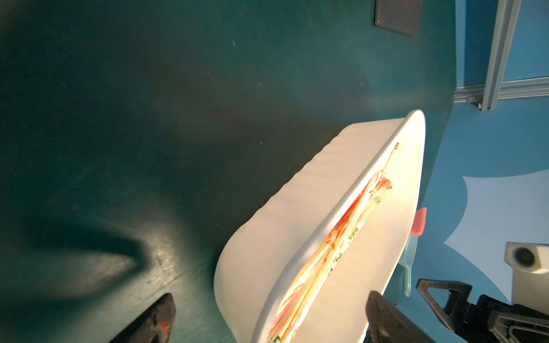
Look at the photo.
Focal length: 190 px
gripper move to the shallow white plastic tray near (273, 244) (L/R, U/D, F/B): Right by 0.001 m, up by 0.005 m, forward by 0.022 m.
